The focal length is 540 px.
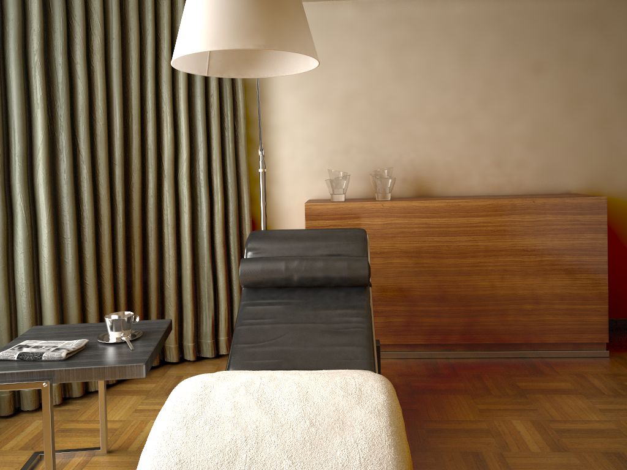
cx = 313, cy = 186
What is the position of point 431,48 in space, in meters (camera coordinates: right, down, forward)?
(0.75, -0.88, 3.44)

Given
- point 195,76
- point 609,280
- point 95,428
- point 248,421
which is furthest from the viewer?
point 609,280

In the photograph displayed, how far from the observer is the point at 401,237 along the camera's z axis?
305 cm

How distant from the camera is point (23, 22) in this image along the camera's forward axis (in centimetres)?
254

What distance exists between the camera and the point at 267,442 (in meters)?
1.24

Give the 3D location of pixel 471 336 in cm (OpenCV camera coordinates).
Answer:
(89, 85, 304)

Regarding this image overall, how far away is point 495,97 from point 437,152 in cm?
50

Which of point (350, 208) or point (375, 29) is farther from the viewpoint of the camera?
point (375, 29)

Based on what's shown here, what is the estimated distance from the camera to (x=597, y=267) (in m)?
2.99

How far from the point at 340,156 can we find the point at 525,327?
148cm

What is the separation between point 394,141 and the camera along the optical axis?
3.47 m

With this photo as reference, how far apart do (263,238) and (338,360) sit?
72cm

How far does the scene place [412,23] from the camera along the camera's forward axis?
3.44 meters

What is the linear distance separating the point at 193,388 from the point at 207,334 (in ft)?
5.67

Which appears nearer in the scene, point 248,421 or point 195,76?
point 248,421

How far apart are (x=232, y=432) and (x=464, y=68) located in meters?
2.78

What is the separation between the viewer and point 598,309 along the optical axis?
2999 millimetres

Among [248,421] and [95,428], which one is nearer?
[248,421]

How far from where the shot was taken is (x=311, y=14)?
137 inches

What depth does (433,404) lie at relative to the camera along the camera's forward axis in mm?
2474

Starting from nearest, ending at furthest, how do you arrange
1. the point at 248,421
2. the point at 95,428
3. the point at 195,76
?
the point at 248,421 → the point at 95,428 → the point at 195,76

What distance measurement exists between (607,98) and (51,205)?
128 inches

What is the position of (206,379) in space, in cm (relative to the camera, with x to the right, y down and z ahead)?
(-30, 54, 150)
